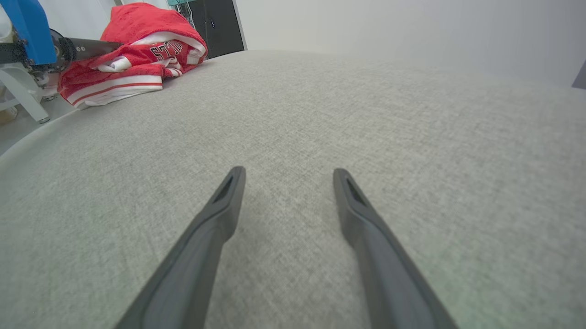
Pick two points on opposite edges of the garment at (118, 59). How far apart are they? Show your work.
Actual size: about 19.9 cm
Opposite edges: (63, 96), (183, 18)
Apparent size = sqrt((183 - 63)^2 + (96 - 18)^2) = 143 px
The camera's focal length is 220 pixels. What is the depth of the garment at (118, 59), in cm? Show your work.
Distance from the camera = focal length * actual size / apparent size = 220 * 19.9 / 143 = 30.6 cm
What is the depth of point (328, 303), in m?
0.070
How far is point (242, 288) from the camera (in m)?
0.078
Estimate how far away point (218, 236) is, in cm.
7.4
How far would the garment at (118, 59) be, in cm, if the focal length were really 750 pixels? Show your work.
Distance from the camera = focal length * actual size / apparent size = 750 * 19.9 / 143 = 104.4 cm
